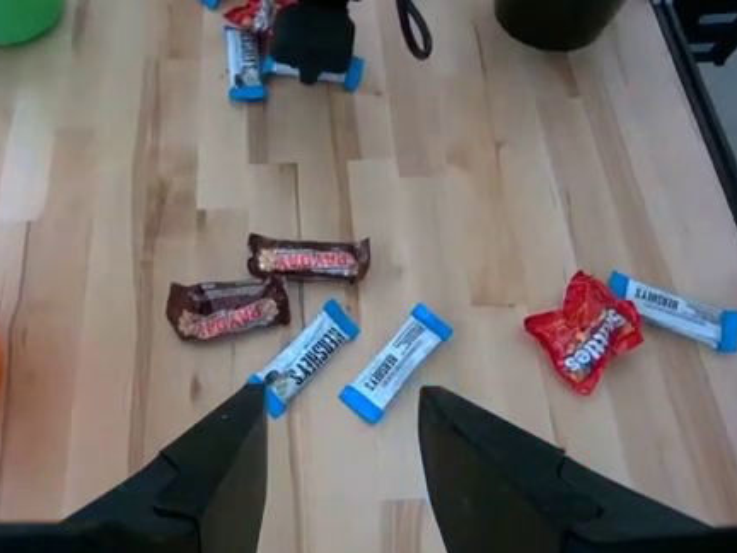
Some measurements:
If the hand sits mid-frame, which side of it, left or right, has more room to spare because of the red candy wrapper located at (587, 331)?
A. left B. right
A
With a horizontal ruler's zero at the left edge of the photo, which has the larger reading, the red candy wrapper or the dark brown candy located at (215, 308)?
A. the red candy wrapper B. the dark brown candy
A
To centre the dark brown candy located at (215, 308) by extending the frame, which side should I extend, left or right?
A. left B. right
A
